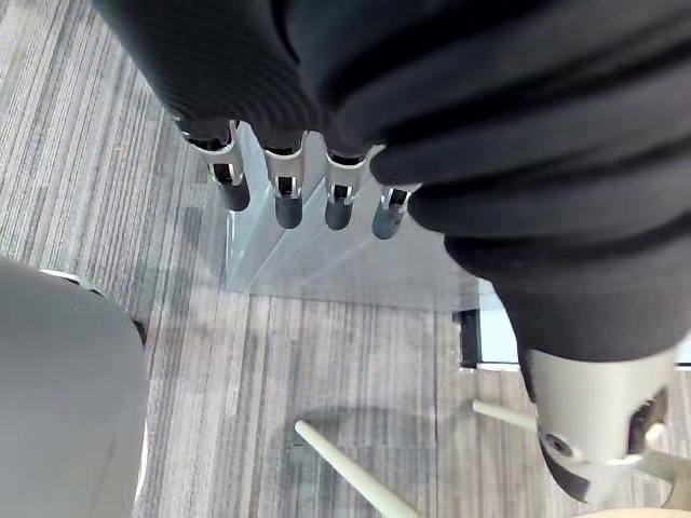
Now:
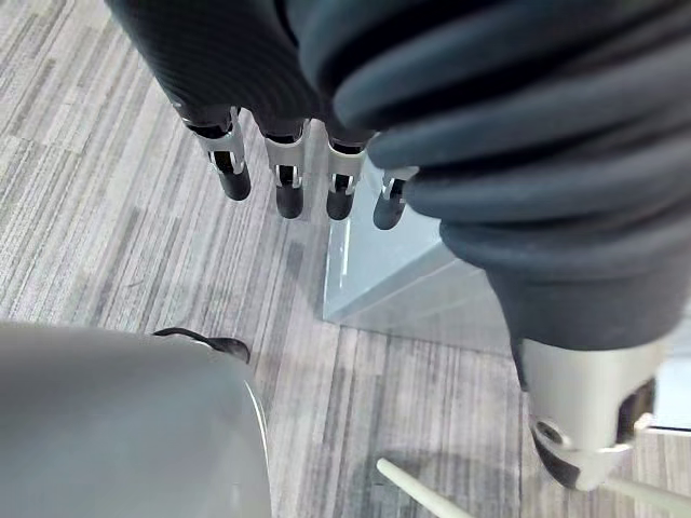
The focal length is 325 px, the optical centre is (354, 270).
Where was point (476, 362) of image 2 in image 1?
[392, 317]
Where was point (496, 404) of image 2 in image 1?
[413, 356]
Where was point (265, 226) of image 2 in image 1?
[152, 190]
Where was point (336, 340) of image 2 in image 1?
[246, 310]
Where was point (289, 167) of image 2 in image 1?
on the gripper
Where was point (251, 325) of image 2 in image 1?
[145, 302]
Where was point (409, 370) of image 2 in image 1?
[326, 332]
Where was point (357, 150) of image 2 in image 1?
on the gripper
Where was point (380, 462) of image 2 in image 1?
[298, 425]
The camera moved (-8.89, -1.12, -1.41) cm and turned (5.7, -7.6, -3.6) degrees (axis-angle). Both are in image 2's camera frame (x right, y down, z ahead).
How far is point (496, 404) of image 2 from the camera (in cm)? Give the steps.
Match in image 1: (413, 356)
Lens distortion: small
Corrected for the turn = (413, 356) rotated by (-5.7, 7.6, 3.6) degrees = (455, 400)
Parallax in x = 455 - 496 = -41 px
Pixels from centre = 455 - 354 = 101 px
Depth = (focal length × move right - pixels from centre × move ahead) / parallax = (325 × (-8.89) - 101 × (-1.41)) / (-41) = (-2889.25 - (-142.41)) / (-41) = -2746.84 / (-41) = 67.0 cm
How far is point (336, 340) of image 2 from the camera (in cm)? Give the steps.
Match in image 1: (246, 310)
Lens distortion: small
Corrected for the turn = (246, 310) rotated by (-5.7, 7.6, 3.6) degrees = (288, 336)
Parallax in x = 288 - 336 = -48 px
Pixels from centre = 288 - 354 = -66 px
Depth = (focal length × move right - pixels from centre × move ahead) / parallax = (325 × (-8.89) - (-66) × (-1.41)) / (-48) = (-2889.25 - 93.06) / (-48) = -2982.31 / (-48) = 62.1 cm
